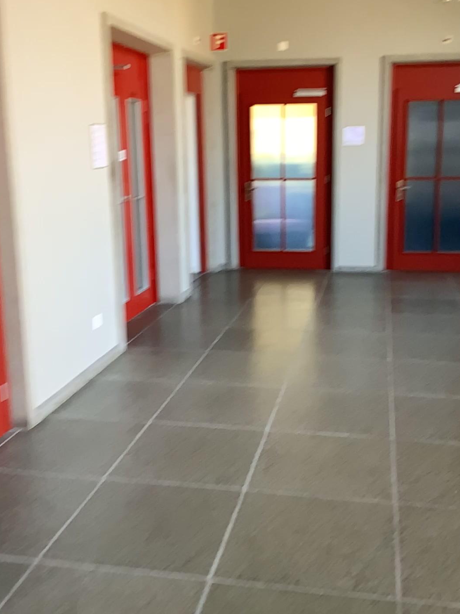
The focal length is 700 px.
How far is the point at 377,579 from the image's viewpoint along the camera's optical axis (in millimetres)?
2602

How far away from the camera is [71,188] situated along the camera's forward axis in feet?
14.7

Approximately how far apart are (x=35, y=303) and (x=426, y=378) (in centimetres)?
251

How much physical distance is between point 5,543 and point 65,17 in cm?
305

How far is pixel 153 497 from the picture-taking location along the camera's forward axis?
3.22 m

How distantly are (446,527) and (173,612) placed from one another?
1.20 metres

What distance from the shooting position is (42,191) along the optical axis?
4.10m

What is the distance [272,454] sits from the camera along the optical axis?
142 inches

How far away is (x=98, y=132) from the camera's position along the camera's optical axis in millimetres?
4903

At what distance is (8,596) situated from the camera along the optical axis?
8.45 feet

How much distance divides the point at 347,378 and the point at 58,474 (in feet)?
6.61

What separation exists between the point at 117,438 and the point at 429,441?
1.67m

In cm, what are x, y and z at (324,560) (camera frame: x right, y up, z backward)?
(37, -97, -272)

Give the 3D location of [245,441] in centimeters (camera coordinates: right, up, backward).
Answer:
(9, -71, -375)

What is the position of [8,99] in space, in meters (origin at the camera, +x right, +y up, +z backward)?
(-1.15, 1.08, -3.64)

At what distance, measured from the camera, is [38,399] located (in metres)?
4.13

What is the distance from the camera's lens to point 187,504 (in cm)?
315
